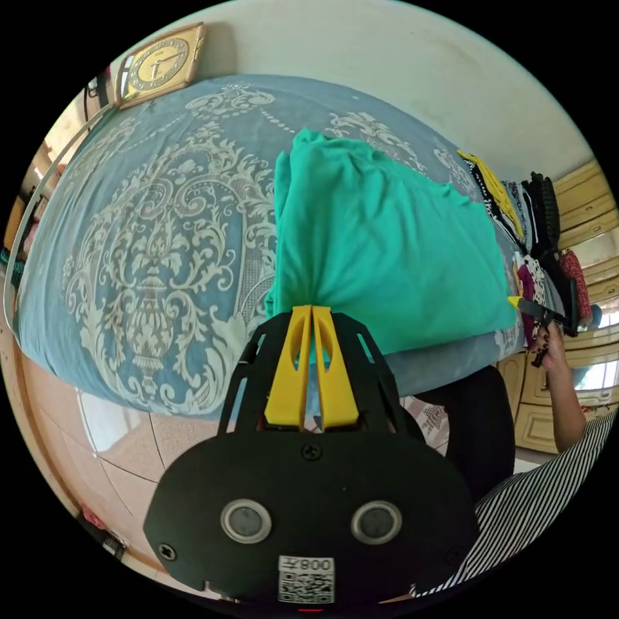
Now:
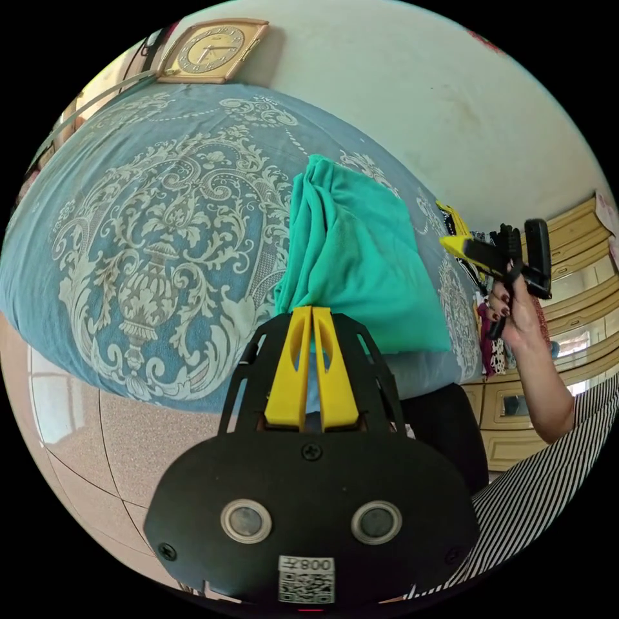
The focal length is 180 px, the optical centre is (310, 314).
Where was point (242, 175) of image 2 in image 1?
[215, 177]
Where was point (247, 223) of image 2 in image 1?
[226, 231]
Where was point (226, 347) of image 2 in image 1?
[222, 367]
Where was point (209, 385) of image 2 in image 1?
[213, 402]
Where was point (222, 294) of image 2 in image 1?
[211, 316]
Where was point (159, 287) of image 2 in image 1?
[156, 320]
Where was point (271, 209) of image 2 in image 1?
[251, 206]
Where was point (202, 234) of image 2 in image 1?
[183, 258]
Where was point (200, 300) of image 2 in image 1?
[192, 325]
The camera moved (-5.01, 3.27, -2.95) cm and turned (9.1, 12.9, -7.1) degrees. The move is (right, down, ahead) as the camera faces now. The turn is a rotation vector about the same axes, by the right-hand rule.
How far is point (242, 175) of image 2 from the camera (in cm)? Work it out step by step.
Same point in image 1: (215, 177)
Lens distortion: too large to triangulate
Estimated depth ≈ 22.2 cm
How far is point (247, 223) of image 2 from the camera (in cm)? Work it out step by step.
Same point in image 1: (226, 231)
Lens distortion: too large to triangulate
Estimated depth ≈ 20.8 cm
